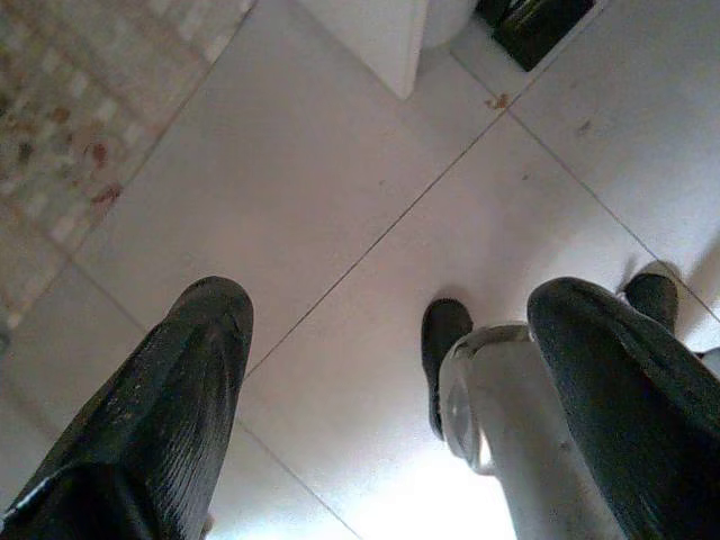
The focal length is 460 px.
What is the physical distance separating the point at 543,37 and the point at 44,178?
72.1 cm

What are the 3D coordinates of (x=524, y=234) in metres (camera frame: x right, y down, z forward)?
(0.214, -0.046, 0.611)

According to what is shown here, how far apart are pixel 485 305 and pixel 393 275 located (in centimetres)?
13.2

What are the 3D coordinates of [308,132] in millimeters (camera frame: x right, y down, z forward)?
(-76, -187, 625)

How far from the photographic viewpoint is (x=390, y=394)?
25.36 inches

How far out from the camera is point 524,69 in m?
0.587

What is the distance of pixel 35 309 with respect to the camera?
0.692m

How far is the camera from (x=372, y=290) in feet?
2.082

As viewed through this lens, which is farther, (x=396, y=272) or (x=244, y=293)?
(x=396, y=272)

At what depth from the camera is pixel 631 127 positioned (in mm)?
587

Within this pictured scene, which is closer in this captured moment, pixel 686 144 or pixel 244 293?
pixel 244 293

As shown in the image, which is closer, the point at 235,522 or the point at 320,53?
the point at 320,53

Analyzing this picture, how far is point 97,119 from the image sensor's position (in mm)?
657

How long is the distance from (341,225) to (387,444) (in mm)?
317

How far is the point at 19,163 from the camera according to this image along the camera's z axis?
2.209 feet

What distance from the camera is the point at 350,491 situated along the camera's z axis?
2.174 feet

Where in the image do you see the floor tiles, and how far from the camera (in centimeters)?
(339,225), 63.1 centimeters

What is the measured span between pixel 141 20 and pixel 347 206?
0.392 meters
